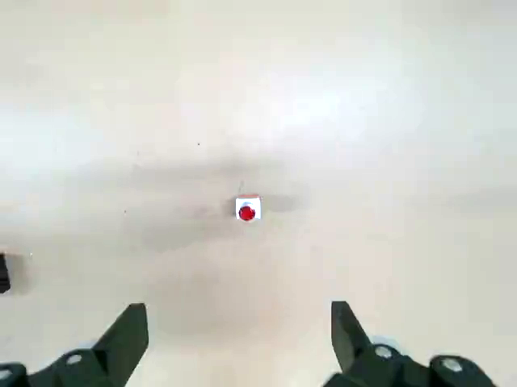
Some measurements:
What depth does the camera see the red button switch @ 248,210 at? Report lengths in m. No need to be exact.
About 0.50 m from the camera.

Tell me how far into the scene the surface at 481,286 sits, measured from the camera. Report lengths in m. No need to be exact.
It's 0.56 m away.

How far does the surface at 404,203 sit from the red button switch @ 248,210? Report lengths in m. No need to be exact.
I get 0.27 m.

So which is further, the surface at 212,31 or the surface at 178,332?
The farther one is the surface at 178,332.

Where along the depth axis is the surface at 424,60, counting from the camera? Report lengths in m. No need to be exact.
0.50 m, roughly.

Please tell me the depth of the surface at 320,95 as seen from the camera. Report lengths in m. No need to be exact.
Estimated at 0.51 m.

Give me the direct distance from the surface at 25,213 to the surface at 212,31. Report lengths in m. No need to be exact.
Best guess: 0.45 m.

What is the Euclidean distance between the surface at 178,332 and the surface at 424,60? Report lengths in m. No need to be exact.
Best guess: 0.64 m.

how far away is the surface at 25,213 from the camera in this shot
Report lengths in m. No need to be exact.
Roughly 0.55 m.

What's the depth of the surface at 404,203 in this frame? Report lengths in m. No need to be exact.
The surface at 404,203 sits about 0.54 m away.

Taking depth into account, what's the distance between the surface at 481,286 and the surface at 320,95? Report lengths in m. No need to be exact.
Best guess: 0.45 m.

